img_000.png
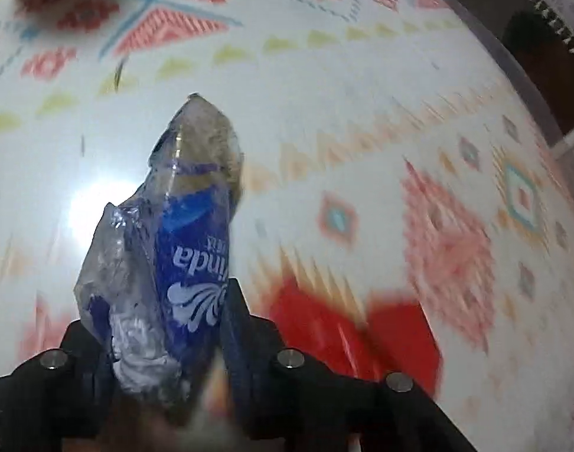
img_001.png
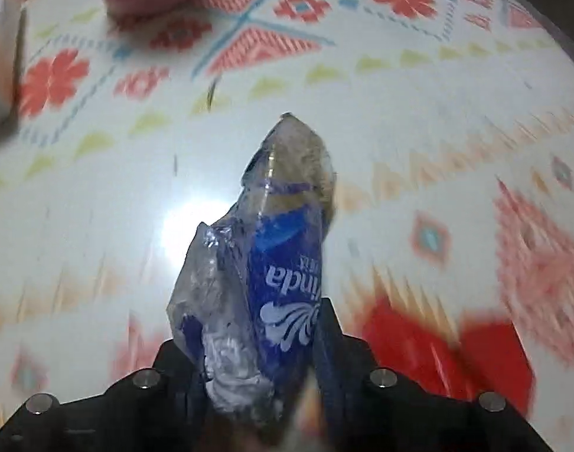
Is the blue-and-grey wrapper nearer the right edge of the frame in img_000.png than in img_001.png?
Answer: No.
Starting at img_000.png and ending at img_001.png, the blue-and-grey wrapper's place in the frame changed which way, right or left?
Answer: Right.
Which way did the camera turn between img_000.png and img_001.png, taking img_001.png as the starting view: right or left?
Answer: Right.
